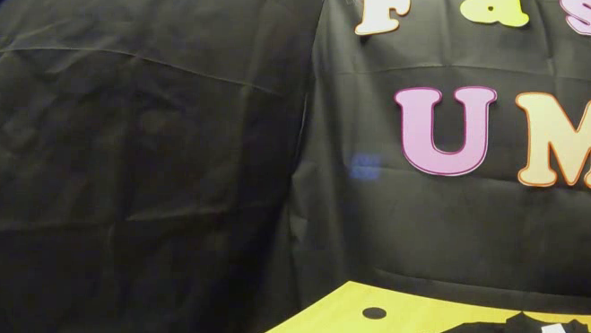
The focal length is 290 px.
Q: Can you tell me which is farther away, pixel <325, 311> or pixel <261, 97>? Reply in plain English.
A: Of pixel <325, 311> and pixel <261, 97>, the more distant from the viewpoint is pixel <261, 97>.
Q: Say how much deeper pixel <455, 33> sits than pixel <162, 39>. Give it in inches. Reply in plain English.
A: Pixel <455, 33> sits deeper in the scene than pixel <162, 39>, by 4.9 inches.
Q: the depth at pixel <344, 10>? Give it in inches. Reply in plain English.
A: The z-distance from the camera to pixel <344, 10> is 39.0 inches.
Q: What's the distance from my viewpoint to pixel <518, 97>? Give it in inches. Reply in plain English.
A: From the lens, pixel <518, 97> is about 23.0 inches away.
